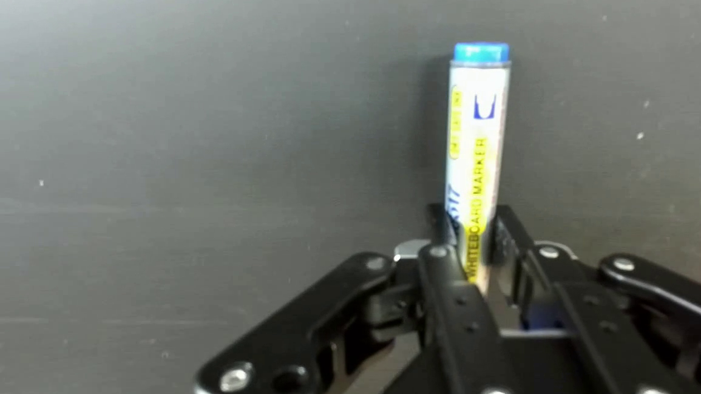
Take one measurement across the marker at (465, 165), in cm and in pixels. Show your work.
Actual span ≈ 1.8 cm
Opposite edges: (446, 164), (500, 167)
Apparent span = sqrt((500 - 446)^2 + (167 - 164)^2) = 54 px
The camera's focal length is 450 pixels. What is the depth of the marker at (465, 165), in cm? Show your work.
Depth = focal length * actual span / apparent span = 450 * 1.8 / 54 = 15.0 cm
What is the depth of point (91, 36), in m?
0.15
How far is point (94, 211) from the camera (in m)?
0.18
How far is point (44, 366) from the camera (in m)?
0.21
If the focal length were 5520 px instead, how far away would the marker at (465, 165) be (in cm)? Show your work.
Depth = focal length * actual span / apparent span = 5520 * 1.8 / 54 = 184.0 cm
